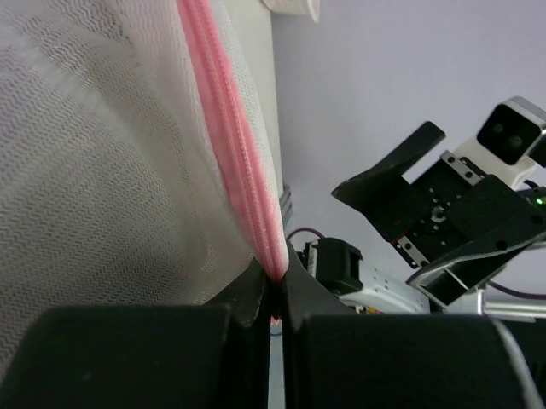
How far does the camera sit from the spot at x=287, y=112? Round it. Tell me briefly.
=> The depth at the spot at x=287, y=112 is 29in.
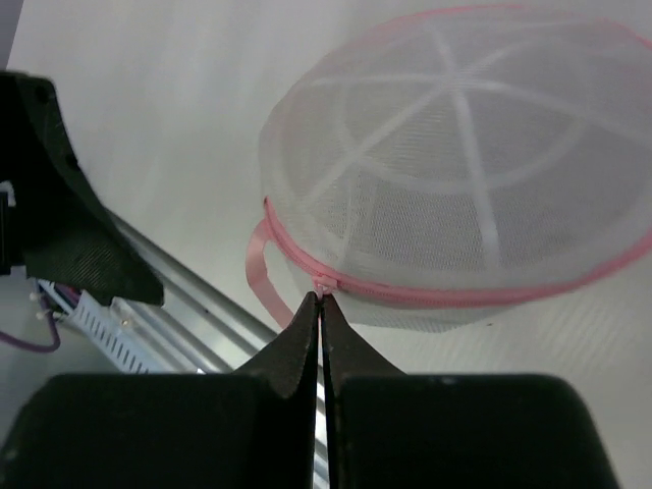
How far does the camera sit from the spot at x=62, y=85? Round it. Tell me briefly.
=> The depth at the spot at x=62, y=85 is 19in.
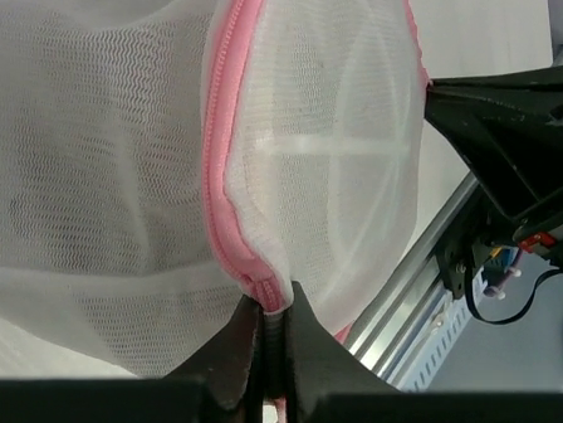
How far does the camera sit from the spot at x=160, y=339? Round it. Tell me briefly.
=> The depth at the spot at x=160, y=339 is 6in.
